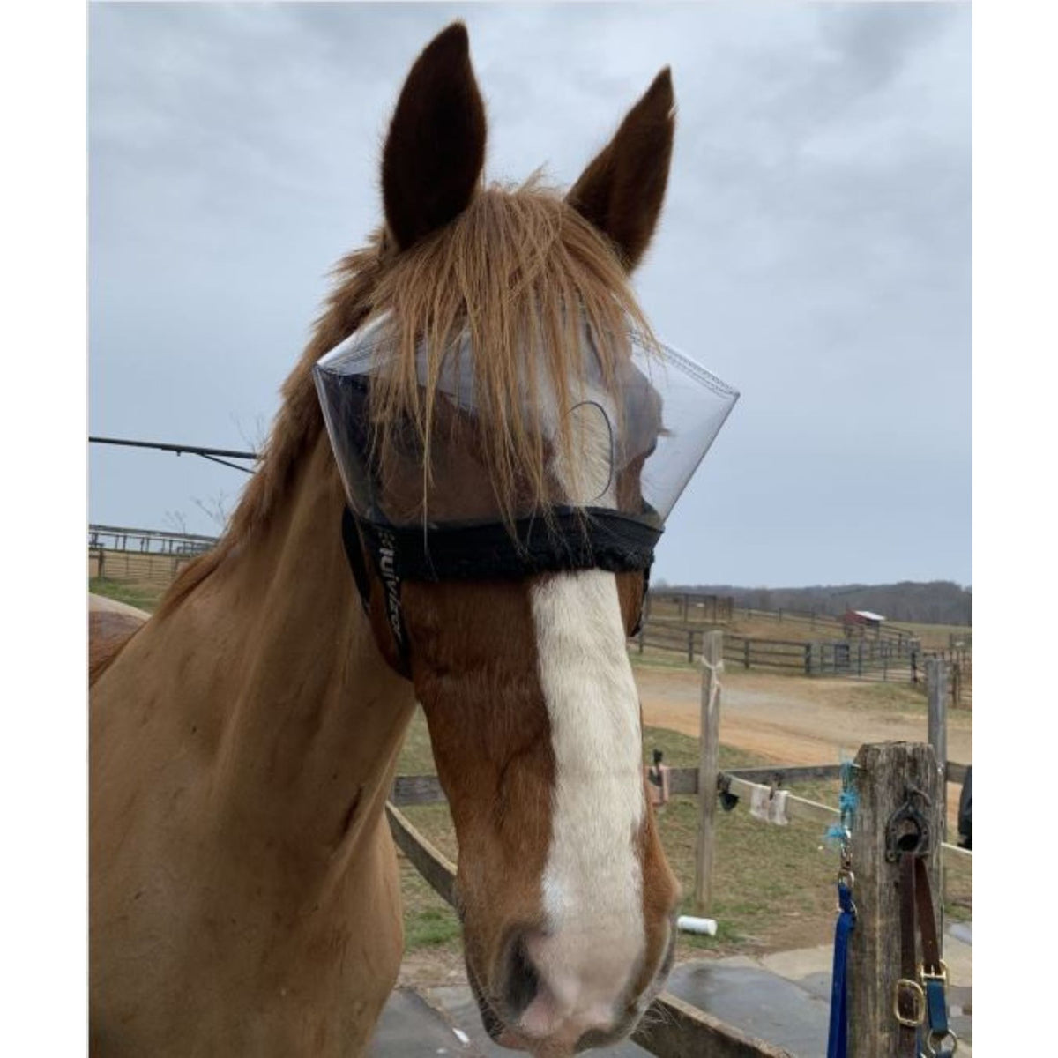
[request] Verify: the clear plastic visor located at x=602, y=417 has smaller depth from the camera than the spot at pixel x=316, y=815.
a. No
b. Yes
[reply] b
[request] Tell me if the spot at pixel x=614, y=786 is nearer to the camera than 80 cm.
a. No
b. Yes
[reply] a
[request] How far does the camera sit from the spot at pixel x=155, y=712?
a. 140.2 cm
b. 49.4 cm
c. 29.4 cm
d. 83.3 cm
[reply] a
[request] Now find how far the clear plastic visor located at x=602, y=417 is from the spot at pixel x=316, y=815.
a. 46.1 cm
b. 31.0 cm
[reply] a
